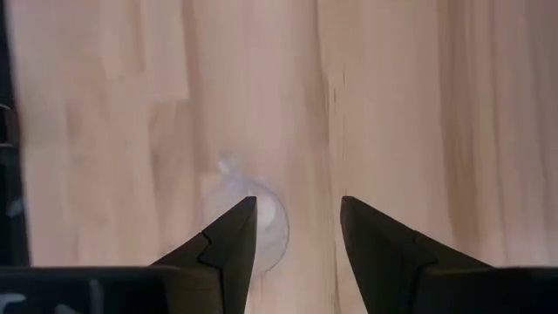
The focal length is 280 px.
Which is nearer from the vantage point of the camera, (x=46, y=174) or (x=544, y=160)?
(x=544, y=160)

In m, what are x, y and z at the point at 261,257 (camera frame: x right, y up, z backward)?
(-0.017, -0.101, -0.288)

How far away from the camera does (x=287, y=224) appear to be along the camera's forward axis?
0.28 m

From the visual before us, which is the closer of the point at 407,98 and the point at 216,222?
the point at 216,222

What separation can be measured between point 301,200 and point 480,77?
0.21m

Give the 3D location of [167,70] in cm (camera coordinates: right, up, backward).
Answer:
(-11.3, 9.1, -29.1)

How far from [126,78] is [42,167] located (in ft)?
0.44

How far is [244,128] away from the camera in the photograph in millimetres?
286

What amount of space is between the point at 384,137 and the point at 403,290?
0.749 feet

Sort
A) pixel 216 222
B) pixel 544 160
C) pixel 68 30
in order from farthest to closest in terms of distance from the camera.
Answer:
pixel 68 30
pixel 544 160
pixel 216 222

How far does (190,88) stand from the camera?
289mm

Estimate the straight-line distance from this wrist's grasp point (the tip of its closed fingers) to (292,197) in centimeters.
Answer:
17.6

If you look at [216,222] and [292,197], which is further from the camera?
[292,197]

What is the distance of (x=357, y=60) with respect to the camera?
0.28 meters

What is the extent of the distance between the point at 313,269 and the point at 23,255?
31.5cm

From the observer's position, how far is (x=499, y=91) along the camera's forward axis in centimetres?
26.6

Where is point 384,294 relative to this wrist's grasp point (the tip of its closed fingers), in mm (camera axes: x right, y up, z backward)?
(18, -18, 35)

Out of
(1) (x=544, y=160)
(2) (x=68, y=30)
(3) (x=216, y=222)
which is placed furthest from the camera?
(2) (x=68, y=30)

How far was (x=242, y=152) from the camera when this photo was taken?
0.941 feet

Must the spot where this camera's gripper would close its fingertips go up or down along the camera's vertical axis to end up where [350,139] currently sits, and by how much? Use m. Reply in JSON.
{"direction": "up", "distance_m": 0.037}

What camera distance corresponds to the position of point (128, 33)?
11.54 inches

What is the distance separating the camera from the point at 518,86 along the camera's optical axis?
0.27 meters

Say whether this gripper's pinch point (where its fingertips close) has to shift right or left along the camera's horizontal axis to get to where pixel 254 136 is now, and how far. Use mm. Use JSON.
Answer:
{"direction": "left", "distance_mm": 34}

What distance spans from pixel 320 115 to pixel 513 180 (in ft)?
0.64

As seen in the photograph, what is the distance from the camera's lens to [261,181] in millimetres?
286

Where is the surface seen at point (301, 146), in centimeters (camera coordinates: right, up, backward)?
(2.4, 1.2, -28.2)
